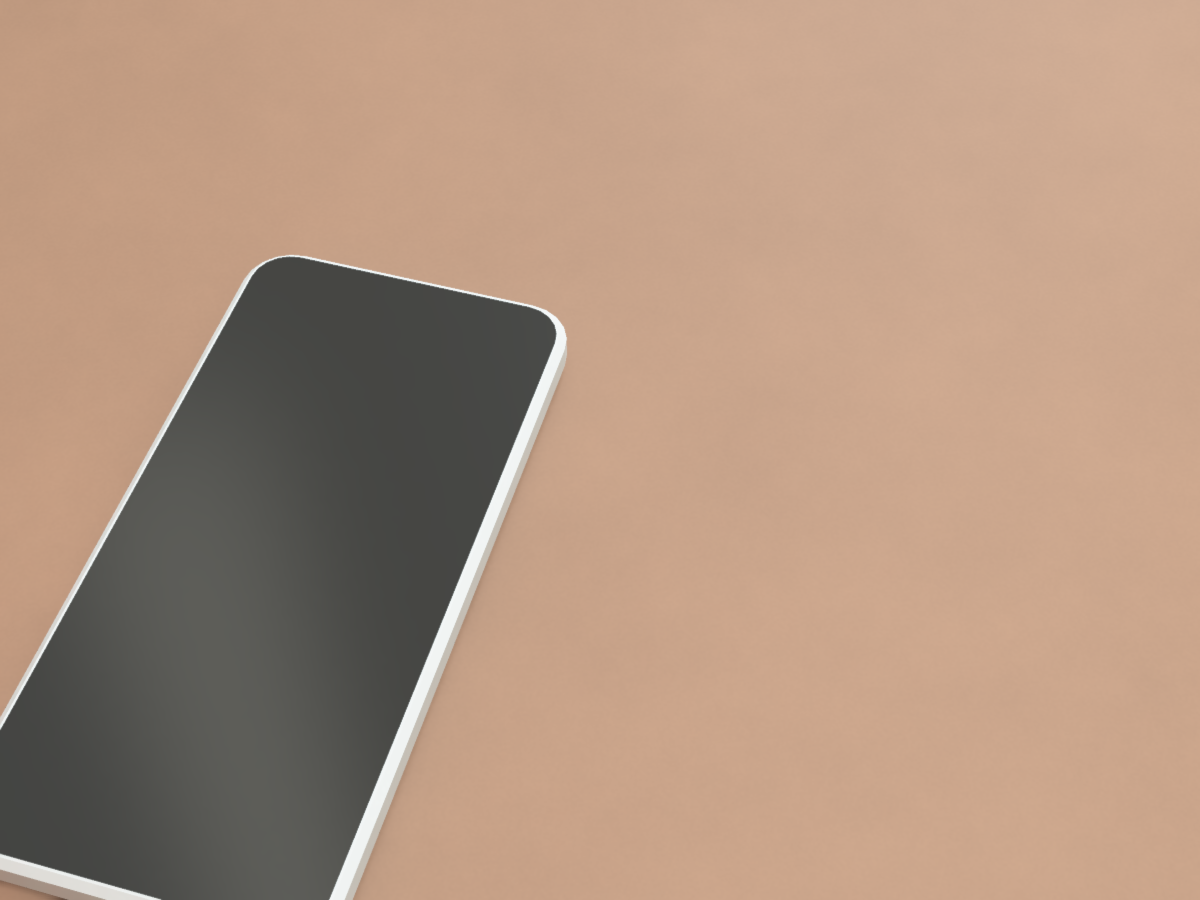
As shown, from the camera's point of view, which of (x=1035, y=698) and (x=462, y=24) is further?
(x=462, y=24)

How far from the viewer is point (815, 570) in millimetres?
367

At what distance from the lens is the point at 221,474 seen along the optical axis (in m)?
0.370

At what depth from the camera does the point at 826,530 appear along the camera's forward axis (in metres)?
0.372

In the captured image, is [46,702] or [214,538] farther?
[214,538]

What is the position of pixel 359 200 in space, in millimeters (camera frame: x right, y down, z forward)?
(-55, -57, 429)

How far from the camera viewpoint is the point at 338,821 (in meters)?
0.324

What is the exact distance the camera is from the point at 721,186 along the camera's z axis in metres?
0.432

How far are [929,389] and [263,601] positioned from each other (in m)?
0.145

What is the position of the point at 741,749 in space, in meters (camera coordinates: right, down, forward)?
(0.026, 0.054, 0.342)

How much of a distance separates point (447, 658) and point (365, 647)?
0.052ft

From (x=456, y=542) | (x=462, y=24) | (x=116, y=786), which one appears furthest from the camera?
(x=462, y=24)

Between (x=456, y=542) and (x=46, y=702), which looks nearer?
(x=46, y=702)

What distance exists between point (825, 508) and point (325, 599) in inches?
3.96

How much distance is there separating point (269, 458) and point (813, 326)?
0.120 m

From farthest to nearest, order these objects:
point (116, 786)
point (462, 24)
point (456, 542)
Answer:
point (462, 24)
point (456, 542)
point (116, 786)

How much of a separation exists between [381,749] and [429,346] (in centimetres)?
9.5

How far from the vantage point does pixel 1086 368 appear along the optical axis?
399 mm

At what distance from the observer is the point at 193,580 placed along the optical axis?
13.97 inches

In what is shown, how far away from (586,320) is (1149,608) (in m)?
0.131

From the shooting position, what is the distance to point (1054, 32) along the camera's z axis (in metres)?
0.466

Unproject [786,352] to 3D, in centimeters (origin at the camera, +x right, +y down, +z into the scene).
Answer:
(4.0, -2.1, 40.1)

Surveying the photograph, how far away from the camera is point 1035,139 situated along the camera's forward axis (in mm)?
442
